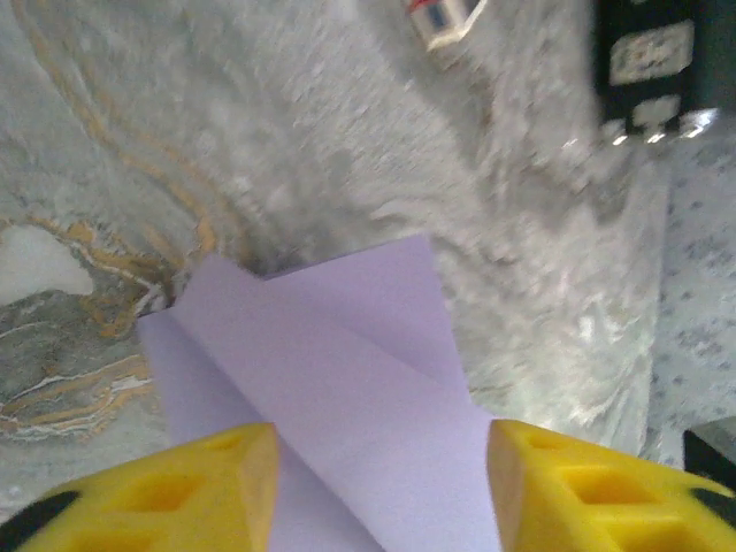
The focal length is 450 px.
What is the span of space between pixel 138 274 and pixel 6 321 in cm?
2.9

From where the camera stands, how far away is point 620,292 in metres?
0.417

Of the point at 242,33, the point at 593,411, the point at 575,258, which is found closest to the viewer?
the point at 242,33

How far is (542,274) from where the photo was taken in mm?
293

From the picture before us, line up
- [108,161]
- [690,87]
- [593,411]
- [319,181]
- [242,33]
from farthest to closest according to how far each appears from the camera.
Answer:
1. [593,411]
2. [690,87]
3. [319,181]
4. [242,33]
5. [108,161]

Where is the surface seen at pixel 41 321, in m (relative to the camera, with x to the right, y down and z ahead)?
(-0.077, 0.010, 0.104)

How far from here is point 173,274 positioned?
0.409ft

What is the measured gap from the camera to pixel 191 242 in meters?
0.127

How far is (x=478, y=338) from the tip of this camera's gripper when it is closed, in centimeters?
16.2

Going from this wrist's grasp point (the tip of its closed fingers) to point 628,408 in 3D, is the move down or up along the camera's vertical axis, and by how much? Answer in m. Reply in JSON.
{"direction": "down", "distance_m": 0.107}

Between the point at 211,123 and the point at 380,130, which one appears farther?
the point at 380,130

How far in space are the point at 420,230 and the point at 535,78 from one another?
0.133m

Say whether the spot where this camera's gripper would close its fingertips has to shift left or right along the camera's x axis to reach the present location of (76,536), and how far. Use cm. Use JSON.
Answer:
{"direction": "left", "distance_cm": 3.9}

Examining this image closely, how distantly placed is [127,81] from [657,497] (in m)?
0.137

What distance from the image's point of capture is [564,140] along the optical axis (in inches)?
11.63

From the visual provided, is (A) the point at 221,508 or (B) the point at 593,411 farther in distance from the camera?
(B) the point at 593,411

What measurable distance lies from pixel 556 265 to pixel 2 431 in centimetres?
29.5

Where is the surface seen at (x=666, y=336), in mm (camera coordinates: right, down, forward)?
(387, 79, 591)

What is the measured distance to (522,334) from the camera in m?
0.282

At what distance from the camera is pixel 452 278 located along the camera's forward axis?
0.221 metres

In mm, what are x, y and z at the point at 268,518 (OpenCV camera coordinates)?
(-21, 48, 89)

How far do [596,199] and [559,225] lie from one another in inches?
2.73

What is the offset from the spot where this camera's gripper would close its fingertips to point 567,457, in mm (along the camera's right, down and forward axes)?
(30, -6, -20)

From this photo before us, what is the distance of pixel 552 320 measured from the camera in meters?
0.313

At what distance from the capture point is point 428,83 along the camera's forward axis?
192mm

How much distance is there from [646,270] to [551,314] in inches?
9.29

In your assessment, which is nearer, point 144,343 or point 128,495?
point 128,495
